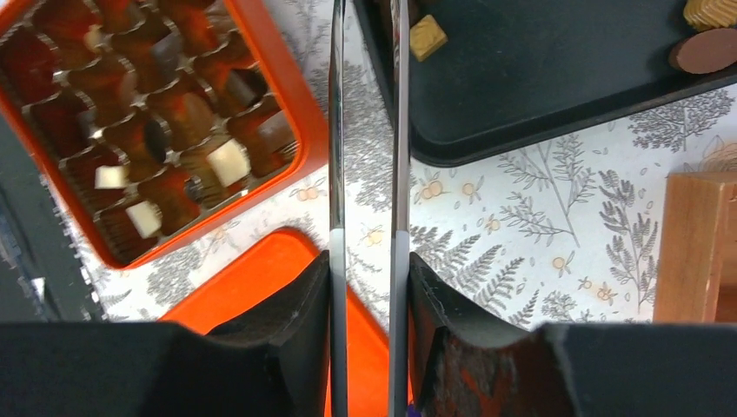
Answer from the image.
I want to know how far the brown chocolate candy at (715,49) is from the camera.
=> around 0.225 m
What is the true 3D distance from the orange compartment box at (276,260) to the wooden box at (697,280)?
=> around 0.289 m
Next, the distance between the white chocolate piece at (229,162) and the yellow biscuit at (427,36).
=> around 0.163 m
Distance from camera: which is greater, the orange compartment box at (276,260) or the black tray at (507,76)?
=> the orange compartment box
